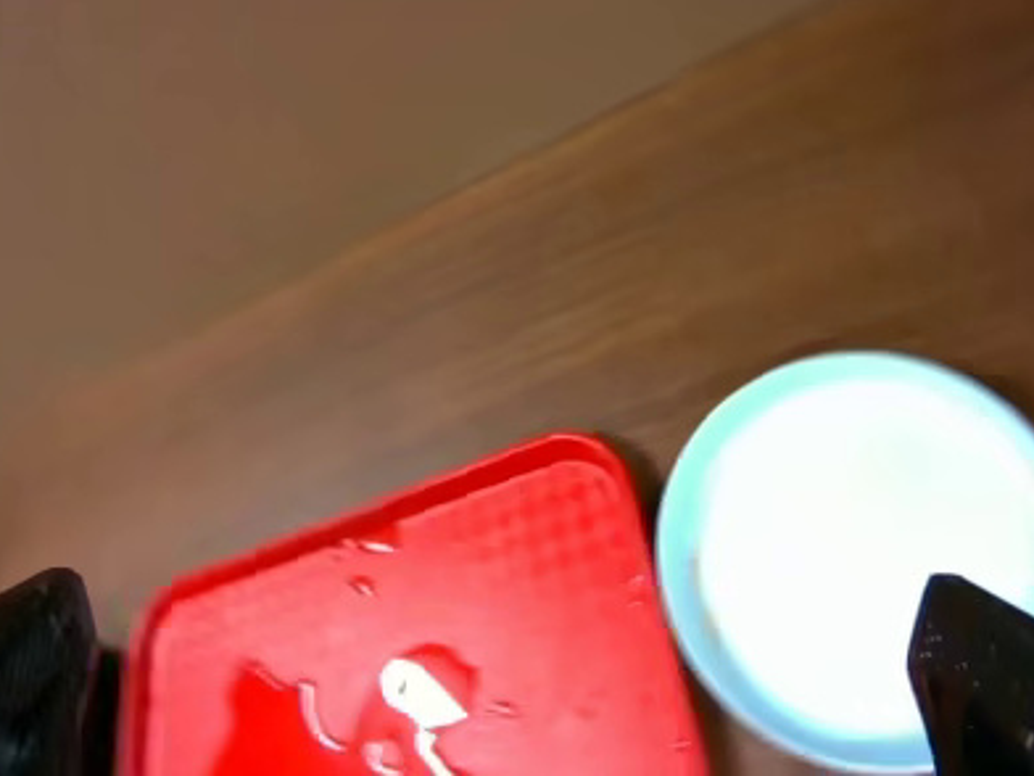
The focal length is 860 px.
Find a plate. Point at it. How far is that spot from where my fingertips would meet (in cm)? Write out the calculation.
Where the fingertips would meet: at (499, 612), depth ≈ 9.5 cm
Plate: at (869, 476), depth ≈ 41.8 cm
Forward = object depth - fingertip depth = 41.8 - 9.5 = 32.3 cm
Right of the fingertips ≈ 18.0 cm
Down from the fingertips ≈ 5.3 cm
Straight-line distance = √(forward² + right² + down²) = √(32.3² + 18.0² + 5.3²) = 37.4 cm
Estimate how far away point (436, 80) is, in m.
0.559
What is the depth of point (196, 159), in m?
0.578
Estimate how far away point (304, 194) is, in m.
0.627
